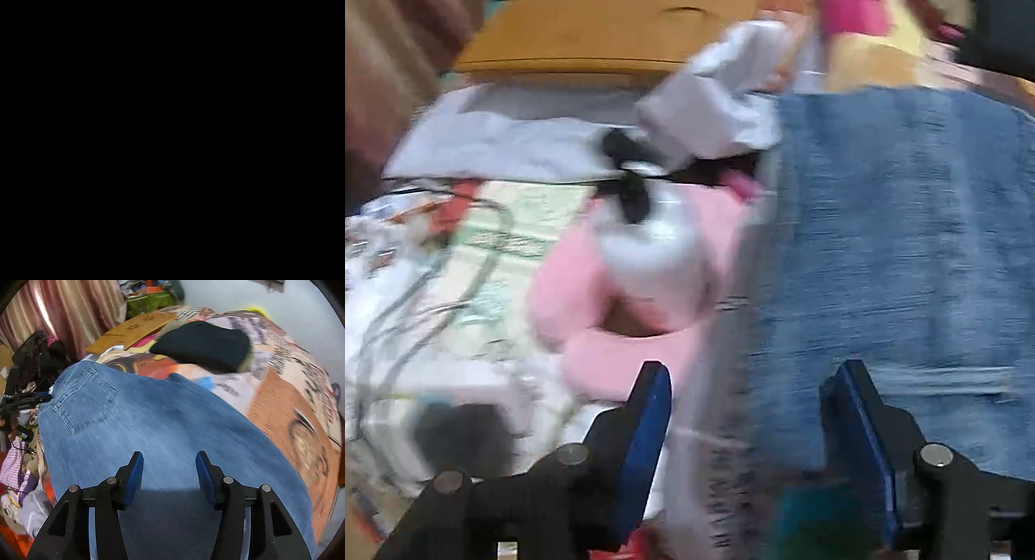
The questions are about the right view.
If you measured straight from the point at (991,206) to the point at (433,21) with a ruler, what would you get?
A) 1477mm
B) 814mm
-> A) 1477mm
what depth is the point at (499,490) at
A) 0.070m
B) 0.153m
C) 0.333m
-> A) 0.070m
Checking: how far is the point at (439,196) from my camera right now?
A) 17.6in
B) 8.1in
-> A) 17.6in
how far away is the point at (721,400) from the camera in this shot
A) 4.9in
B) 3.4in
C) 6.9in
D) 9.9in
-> D) 9.9in
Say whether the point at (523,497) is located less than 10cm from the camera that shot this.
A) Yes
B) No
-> A) Yes
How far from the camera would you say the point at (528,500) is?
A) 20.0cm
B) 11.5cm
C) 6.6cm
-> C) 6.6cm
